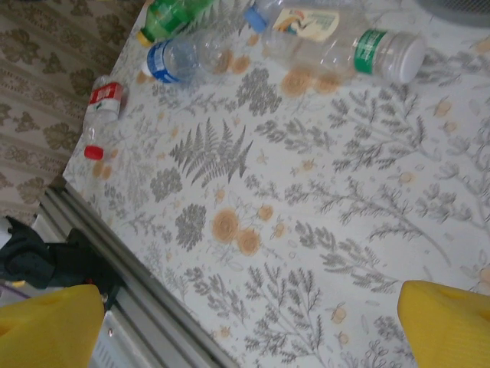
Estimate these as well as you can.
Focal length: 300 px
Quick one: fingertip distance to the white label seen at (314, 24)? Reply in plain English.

The gap is 0.282 m.

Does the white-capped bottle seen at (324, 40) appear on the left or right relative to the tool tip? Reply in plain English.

I'm going with right.

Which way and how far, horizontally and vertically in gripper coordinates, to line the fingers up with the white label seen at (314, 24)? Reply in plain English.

It's 0.067 m right and 0.090 m up.

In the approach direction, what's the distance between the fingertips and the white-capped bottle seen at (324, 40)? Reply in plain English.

0.242 m or so.

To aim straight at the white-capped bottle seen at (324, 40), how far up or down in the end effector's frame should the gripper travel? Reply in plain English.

Nudge it 0.076 m up.

